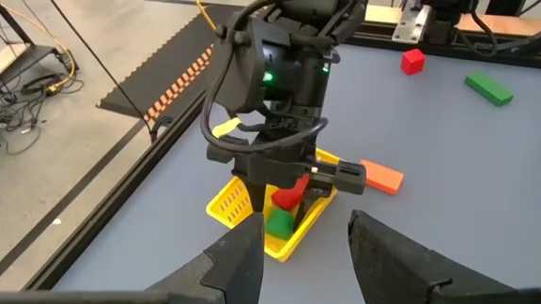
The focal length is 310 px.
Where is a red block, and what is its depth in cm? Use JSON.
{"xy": [413, 57], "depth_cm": 55.1}
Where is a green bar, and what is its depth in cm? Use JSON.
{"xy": [480, 81], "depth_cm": 51.4}
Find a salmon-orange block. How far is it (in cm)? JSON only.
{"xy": [384, 178], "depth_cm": 42.1}
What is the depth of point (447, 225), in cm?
38.5
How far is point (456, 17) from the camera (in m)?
0.55
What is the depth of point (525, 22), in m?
0.61
